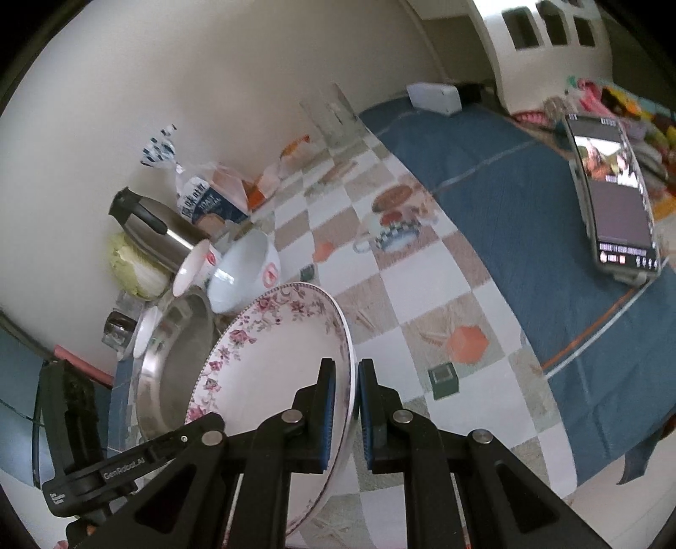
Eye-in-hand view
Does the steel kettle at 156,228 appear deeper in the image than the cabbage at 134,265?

No

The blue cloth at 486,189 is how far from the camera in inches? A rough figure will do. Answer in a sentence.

As far as I can tell, the blue cloth at 486,189 is 9 inches from the camera.

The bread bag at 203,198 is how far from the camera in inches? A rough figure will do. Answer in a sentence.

The bread bag at 203,198 has a depth from the camera of 17 inches.

